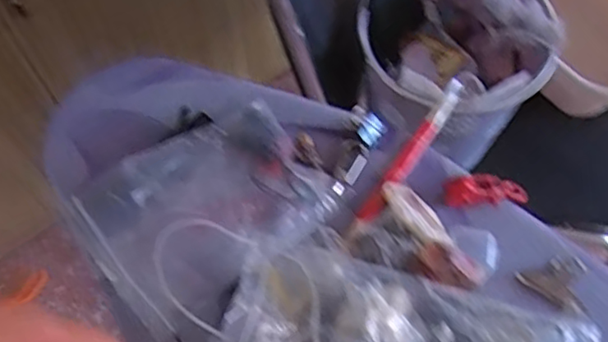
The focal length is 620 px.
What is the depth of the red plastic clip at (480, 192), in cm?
50.7
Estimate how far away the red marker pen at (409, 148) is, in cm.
52.1
